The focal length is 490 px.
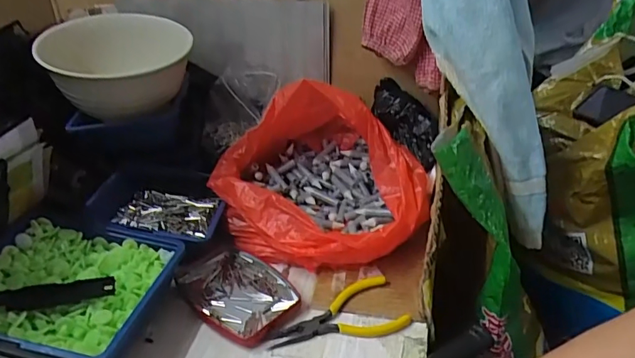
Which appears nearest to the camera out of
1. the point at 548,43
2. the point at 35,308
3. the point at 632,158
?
the point at 35,308

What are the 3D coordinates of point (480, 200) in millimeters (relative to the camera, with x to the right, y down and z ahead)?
(143, 19, 424)

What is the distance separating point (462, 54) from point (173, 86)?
0.315m

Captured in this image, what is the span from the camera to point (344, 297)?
45.5 centimetres

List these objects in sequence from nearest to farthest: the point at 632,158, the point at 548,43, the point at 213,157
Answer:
the point at 632,158, the point at 213,157, the point at 548,43

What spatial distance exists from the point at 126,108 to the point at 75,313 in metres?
0.232

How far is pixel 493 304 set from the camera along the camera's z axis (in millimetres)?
477

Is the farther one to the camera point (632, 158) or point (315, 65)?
point (315, 65)

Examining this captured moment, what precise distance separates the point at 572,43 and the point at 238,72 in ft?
2.574

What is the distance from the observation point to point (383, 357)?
1.331 feet

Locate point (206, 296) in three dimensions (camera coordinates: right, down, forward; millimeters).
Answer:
(-108, 115, 473)

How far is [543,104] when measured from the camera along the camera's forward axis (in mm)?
695

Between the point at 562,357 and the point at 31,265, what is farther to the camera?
the point at 31,265

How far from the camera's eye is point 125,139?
1.839ft

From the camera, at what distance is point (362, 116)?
56.4 centimetres

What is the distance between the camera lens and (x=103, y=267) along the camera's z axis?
44.4cm

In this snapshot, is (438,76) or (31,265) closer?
(31,265)

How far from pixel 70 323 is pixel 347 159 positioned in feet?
1.189

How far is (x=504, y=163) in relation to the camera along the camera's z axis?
1.526 ft

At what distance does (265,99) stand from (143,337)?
34.6 cm

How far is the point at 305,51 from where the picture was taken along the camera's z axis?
64.8cm

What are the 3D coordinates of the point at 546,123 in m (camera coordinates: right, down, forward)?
(0.306, -0.074, 0.649)

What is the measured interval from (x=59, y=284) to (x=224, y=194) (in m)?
0.179
